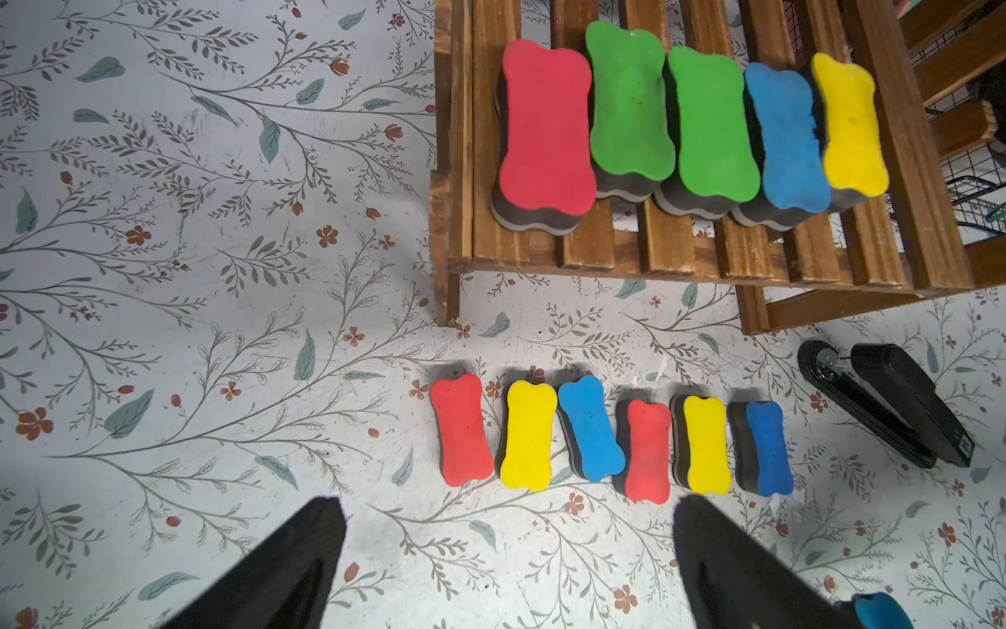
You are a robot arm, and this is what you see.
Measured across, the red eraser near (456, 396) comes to 3.1 centimetres.
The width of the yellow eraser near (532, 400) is 3.4 centimetres.
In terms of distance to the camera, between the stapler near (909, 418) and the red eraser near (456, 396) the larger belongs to the stapler.
